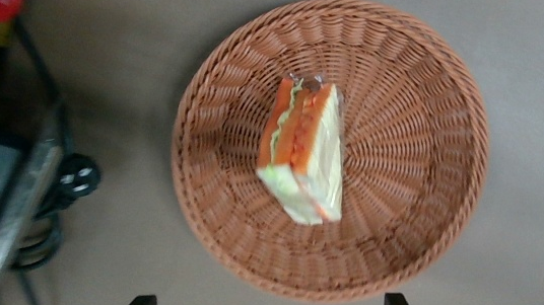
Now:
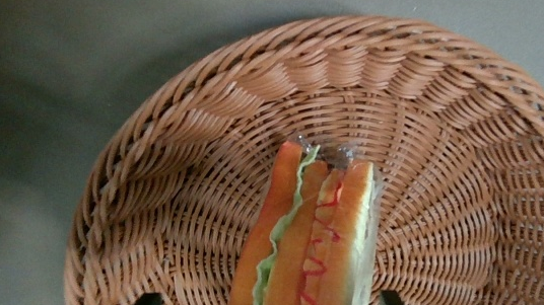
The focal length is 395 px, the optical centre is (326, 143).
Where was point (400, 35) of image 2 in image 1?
[336, 6]
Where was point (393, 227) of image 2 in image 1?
[358, 127]
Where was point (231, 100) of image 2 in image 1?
[249, 58]
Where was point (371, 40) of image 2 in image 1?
[320, 11]
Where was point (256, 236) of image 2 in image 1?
[270, 124]
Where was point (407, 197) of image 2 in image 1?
[364, 106]
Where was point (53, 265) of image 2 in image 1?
[158, 176]
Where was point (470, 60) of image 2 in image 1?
[380, 14]
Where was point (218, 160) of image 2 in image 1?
[246, 98]
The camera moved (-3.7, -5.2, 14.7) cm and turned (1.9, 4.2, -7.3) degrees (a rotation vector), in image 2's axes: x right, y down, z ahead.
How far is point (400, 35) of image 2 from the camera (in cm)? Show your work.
Same point in image 1: (336, 6)
Lens distortion: small
Without the rotation = (336, 6) rotated by (-1.9, -4.2, 7.3) degrees = (323, 21)
Shift in x = 323 - 400 = -77 px
Pixels from centre = 323 - 326 = -3 px
Depth = (focal length · move right - pixels from centre · move ahead) / shift = (395 · (-3.7) - (-3) · 14.7) / (-77) = (-1461.5 - (-44.1)) / (-77) = -1417.4 / (-77) = 18.4 cm
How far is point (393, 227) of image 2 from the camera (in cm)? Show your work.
Same point in image 1: (358, 127)
Lens distortion: small
Without the rotation = (358, 127) rotated by (-1.9, -4.2, 7.3) degrees = (330, 142)
Shift in y = 142 - 227 = -85 px
Pixels from centre = 142 - 143 = -1 px
Depth = (focal length · move down - pixels from centre · move ahead) / shift = (395 · (-5.2) - (-1) · 14.7) / (-85) = (-2054 - (-14.7)) / (-85) = -2039.3 / (-85) = 24.0 cm
